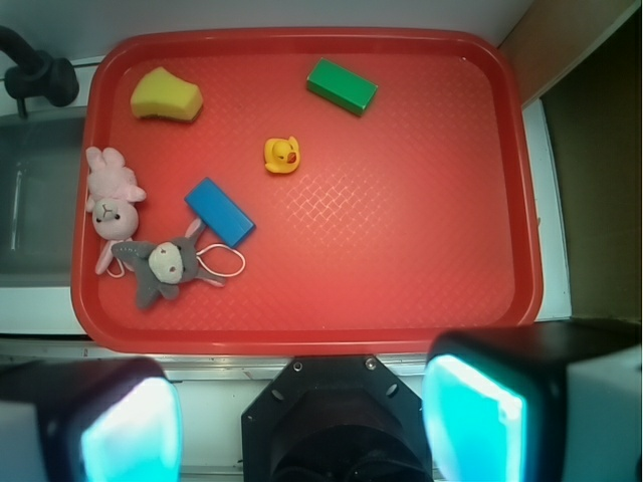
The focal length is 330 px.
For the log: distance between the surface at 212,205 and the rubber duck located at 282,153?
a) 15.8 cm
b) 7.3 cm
b) 7.3 cm
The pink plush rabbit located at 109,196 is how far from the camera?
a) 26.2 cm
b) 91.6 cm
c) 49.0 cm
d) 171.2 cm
a) 26.2 cm
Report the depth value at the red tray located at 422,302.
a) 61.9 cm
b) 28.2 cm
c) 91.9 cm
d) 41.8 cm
b) 28.2 cm
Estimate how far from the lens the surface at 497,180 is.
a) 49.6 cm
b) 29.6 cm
b) 29.6 cm
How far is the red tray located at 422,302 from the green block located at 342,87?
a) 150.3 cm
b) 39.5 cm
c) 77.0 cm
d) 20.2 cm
d) 20.2 cm
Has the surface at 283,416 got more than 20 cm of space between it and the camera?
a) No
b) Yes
b) Yes
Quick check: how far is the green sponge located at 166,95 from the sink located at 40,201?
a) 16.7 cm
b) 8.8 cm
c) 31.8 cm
a) 16.7 cm
